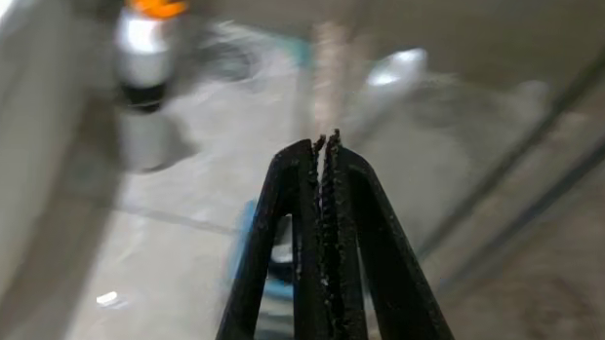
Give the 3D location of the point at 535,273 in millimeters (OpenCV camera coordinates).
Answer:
(299, 135, 829)

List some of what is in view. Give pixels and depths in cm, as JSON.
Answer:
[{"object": "orange cap", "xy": [154, 4], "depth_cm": 60.9}]

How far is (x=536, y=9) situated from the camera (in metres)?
0.826

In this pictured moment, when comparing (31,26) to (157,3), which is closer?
(31,26)

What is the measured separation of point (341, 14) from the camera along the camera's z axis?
36.54 inches

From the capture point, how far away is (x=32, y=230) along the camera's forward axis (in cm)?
74.0

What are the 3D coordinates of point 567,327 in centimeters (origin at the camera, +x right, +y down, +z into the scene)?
(32.7, 19.7, 79.3)

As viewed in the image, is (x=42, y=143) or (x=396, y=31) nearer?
(x=42, y=143)

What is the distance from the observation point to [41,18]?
45.9cm

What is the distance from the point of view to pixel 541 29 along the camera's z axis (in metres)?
0.852

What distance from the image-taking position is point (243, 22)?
961mm

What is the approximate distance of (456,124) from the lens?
2.917ft

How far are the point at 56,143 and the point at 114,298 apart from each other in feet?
0.676

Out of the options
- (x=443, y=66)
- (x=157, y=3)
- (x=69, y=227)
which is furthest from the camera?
(x=443, y=66)

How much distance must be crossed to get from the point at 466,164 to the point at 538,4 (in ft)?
0.721

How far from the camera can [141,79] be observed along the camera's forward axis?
660 mm

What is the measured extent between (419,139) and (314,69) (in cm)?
17.3

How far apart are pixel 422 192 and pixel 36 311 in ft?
1.621
